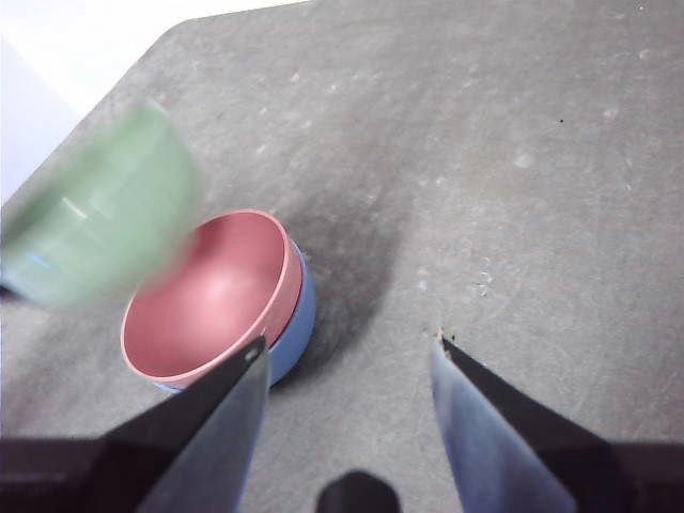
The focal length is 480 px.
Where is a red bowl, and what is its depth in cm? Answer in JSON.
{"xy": [231, 291], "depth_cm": 44.1}
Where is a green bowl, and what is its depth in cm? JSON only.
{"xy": [112, 216], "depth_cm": 27.9}
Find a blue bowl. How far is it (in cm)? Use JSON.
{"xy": [289, 347], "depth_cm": 34.3}
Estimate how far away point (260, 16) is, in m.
0.834
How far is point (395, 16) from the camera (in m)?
0.667
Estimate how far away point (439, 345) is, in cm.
12.6
